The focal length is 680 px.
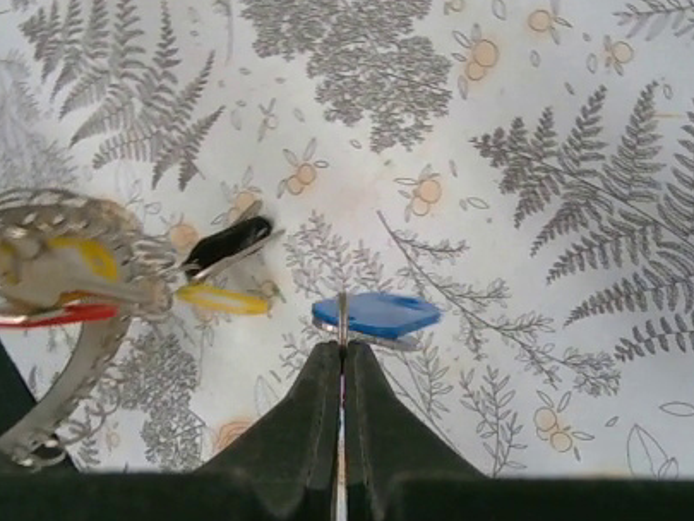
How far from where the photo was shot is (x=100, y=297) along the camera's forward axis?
0.204m

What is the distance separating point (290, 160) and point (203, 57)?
74 mm

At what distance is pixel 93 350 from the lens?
250 millimetres

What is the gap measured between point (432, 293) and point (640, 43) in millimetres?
125

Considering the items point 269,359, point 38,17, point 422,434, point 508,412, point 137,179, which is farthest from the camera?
point 38,17

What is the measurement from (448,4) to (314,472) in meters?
0.245

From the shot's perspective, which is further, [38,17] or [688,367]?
[38,17]

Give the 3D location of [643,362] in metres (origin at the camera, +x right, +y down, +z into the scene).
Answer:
(0.112, 0.038, 0.252)

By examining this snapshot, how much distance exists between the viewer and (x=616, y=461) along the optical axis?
258mm

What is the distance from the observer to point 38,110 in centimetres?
39.4

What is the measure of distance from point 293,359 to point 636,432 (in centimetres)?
15.4

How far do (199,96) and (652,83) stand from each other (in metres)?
0.209

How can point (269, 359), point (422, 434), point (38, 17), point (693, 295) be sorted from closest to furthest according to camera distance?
point (422, 434)
point (693, 295)
point (269, 359)
point (38, 17)

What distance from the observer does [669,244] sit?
0.246 m

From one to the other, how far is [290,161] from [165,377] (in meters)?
0.137

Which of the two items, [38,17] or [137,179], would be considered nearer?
[137,179]

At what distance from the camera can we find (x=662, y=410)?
25.0cm

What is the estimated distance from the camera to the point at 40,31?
39.0cm

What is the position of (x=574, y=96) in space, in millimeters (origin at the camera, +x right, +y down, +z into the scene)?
(88, -63, 258)

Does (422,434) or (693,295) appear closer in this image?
(422,434)

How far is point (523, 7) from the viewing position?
0.870 feet

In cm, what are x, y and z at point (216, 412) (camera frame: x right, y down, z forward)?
(-6.7, 7.8, 34.6)

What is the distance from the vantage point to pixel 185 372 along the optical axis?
35.4 cm
